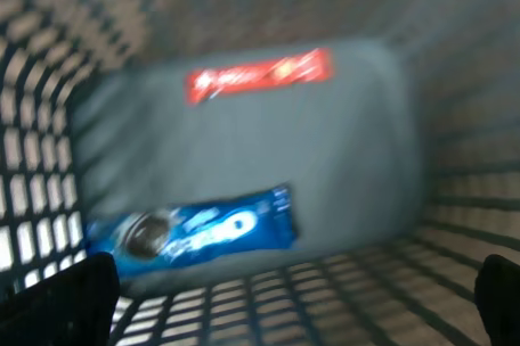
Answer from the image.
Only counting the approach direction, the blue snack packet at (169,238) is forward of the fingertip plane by 21.4 centimetres.
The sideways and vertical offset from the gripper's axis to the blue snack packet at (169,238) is 12.3 centimetres to the left and 17.1 centimetres down.
